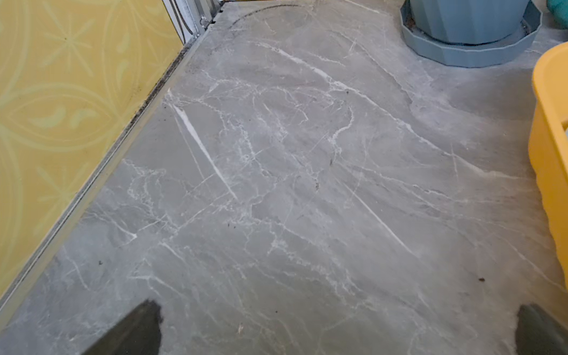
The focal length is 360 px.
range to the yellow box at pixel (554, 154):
16.6 centimetres.
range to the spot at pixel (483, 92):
27.7 centimetres.
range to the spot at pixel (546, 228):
20.2 centimetres.
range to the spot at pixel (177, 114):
34.3 centimetres.
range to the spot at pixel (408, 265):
21.0 centimetres.
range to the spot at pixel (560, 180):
16.3 centimetres.
